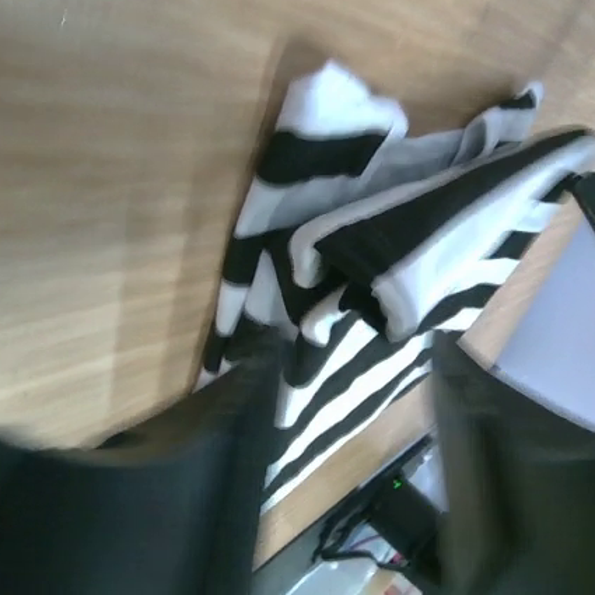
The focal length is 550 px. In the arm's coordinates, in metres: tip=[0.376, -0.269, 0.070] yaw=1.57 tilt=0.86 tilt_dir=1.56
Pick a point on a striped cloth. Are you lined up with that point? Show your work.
Striped cloth: pixel (378, 237)
Spot straight below the gripper: (234, 236)
Gap right in the picture ≈ 0.025 m
Gap up in the picture ≈ 0.006 m
Picture right, in the arm's axes = (cos(yaw), sin(yaw)) = (cos(1.57), sin(1.57)) = (0.001, 1.000)
Picture up, in the arm's axes = (-sin(yaw), cos(yaw)) = (-1.000, 0.001)
Move = gap right * picture right + gap up * picture up = 0.025 * (0.001, 1.000) + 0.006 * (-1.000, 0.001) = (-0.006, 0.025) m
Goal = tip + move = (0.376, -0.269) + (-0.006, 0.025) = (0.370, -0.244) m
Length of the move = sqrt((-0.006)^2 + 0.025^2) = 0.026 m
Lined up (within 0.02 m)? 0.026 >= 0.02, so no
